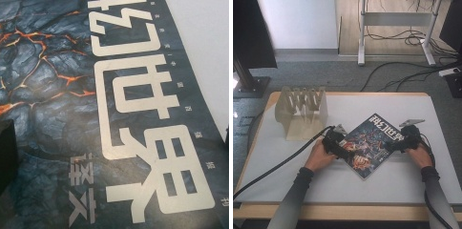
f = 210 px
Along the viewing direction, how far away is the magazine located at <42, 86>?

111 millimeters

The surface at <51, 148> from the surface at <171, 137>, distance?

54 millimeters

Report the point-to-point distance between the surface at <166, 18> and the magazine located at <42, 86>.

89 millimeters

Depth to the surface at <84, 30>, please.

131 millimeters

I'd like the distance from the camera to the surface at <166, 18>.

134 millimeters

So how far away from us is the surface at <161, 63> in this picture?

117 millimeters

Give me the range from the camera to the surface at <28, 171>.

80 millimeters

